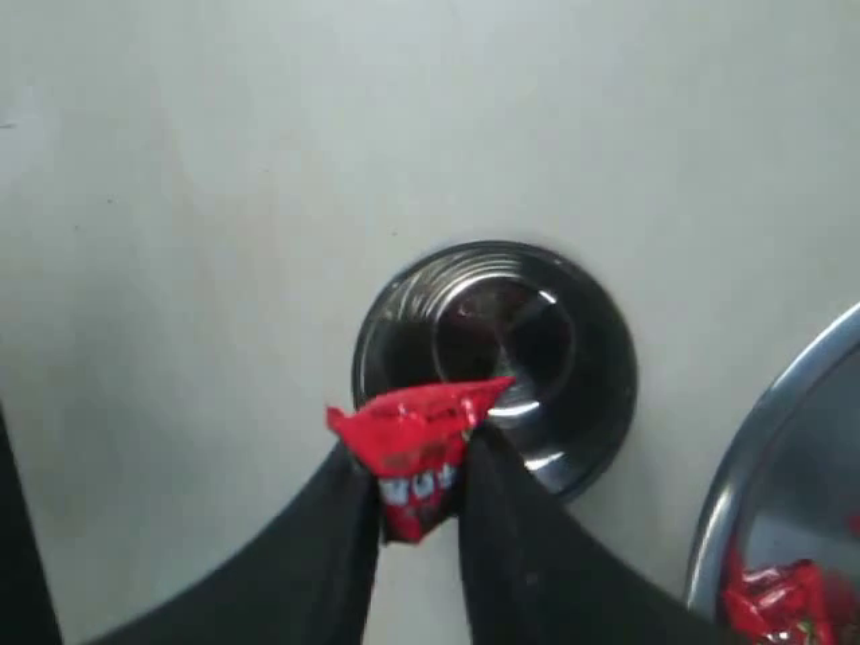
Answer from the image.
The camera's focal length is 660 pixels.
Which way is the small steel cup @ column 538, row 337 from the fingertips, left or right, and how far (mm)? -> right by 38
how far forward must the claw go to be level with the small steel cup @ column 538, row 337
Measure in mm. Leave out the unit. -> 101
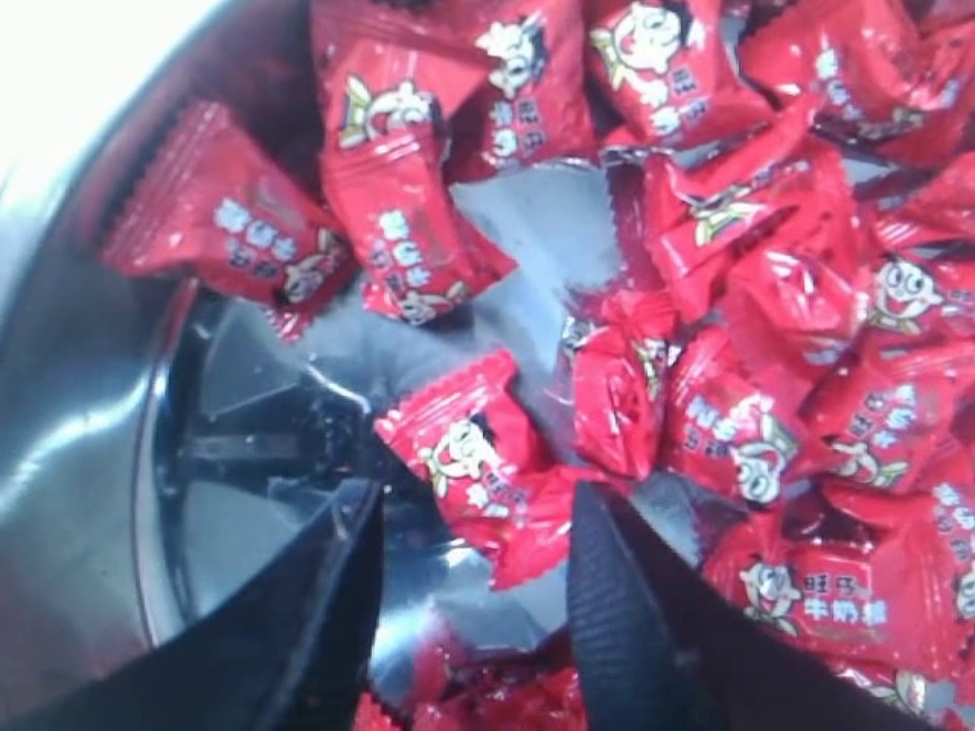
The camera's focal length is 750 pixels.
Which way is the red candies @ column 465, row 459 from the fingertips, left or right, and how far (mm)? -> left by 3
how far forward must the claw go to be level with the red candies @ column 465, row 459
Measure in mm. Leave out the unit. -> 18
